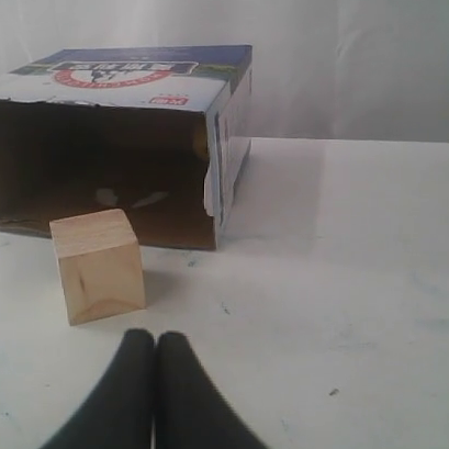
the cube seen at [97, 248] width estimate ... 6.0 centimeters.
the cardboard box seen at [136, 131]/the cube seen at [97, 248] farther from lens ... The cardboard box.
